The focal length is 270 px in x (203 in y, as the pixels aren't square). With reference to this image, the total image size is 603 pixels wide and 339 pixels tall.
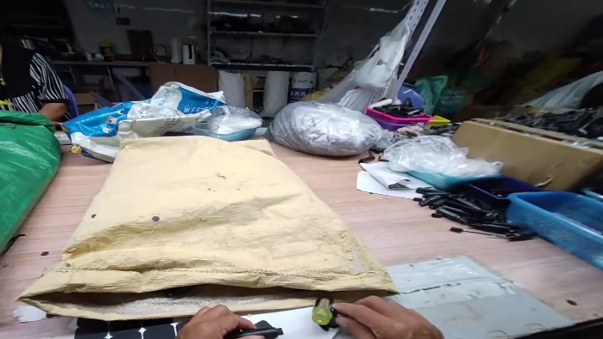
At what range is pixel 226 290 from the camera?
0.342 meters

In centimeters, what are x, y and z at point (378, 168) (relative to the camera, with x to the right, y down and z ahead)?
(23.6, 0.6, 99.0)

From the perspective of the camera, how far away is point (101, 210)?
41.1 centimetres

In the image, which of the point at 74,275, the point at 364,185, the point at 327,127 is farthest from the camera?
the point at 327,127

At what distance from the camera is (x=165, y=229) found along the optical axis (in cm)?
41.5

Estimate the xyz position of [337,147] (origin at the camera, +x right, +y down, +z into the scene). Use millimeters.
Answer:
(108, -90, 1018)

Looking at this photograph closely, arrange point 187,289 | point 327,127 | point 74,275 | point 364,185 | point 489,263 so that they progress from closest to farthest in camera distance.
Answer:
point 74,275, point 187,289, point 489,263, point 364,185, point 327,127

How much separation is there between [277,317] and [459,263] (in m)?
0.384

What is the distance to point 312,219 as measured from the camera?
501mm

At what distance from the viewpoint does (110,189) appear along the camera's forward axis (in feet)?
1.578

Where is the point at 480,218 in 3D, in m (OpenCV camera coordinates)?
(0.394, 0.159, 0.717)

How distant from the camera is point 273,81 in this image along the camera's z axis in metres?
4.132

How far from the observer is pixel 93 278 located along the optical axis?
262 millimetres

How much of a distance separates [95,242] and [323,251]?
0.386 meters

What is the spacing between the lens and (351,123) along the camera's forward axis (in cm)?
102.6

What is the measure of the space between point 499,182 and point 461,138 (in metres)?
0.214

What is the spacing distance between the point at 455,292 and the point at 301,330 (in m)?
0.279

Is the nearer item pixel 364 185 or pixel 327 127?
pixel 364 185

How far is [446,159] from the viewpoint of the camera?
86.6 cm

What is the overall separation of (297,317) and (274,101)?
4121mm

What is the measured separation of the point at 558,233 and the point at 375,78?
1.028m

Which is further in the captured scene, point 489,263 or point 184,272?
point 489,263
